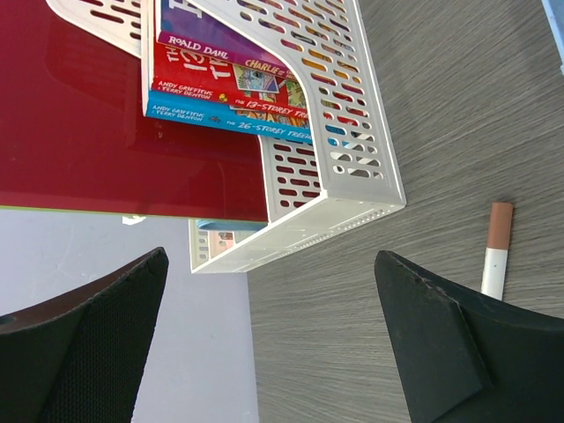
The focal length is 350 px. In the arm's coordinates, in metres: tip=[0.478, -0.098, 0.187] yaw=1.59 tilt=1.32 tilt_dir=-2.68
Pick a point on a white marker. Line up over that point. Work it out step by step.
White marker: at (502, 211)
Where the gripper would land: (485, 263)
Gap right in the picture ≈ 0.020 m
Gap up in the picture ≈ 0.032 m
Picture right, in the arm's axes = (cos(yaw), sin(yaw)) = (cos(1.59), sin(1.59)) = (-0.019, 1.000)
Picture up, in the arm's axes = (-sin(yaw), cos(yaw)) = (-1.000, -0.019)
Move = gap right · picture right + gap up · picture up = 0.020 · (-0.019, 1.000) + 0.032 · (-1.000, -0.019) = (-0.032, 0.019) m
New position = tip + move = (0.478, -0.098) + (-0.032, 0.019) = (0.446, -0.079) m
Distance to move = √((-0.032)² + 0.019²) = 0.037 m
Lined up to begin with (within 0.02 m)? 0.037 ≥ 0.02, so no
